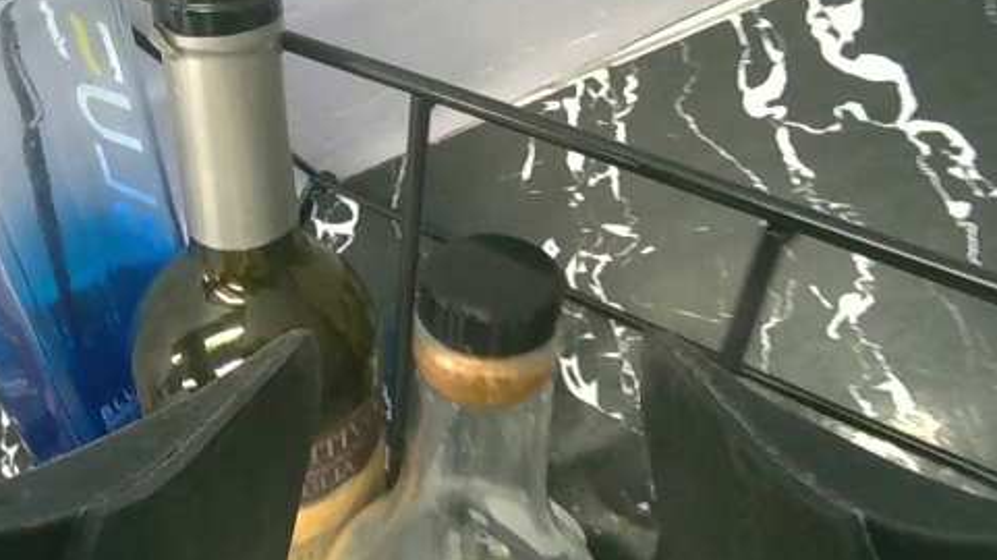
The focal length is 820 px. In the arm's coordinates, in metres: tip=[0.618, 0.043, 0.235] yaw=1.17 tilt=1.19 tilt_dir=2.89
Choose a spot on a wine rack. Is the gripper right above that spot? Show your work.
Wine rack: at (651, 171)
Spot straight below the gripper: (480, 353)
Offset right in the image: about 0.032 m
Offset up in the image: about 0.037 m
Image right, in the arm's axes = (cos(yaw), sin(yaw)) = (cos(1.17), sin(1.17)) = (0.390, 0.921)
Image up, in the arm's axes = (-sin(yaw), cos(yaw)) = (-0.921, 0.390)
Move = offset right * image right + offset up * image up = 0.032 * (0.390, 0.921) + 0.037 * (-0.921, 0.390) = (-0.022, 0.044) m
Target = tip + move = (0.618, 0.043) + (-0.022, 0.044) = (0.596, 0.087) m
Length of the move = sqrt((-0.022)^2 + 0.044^2) = 0.049 m
Lined up (within 0.02 m)? 0.049 >= 0.02, so no
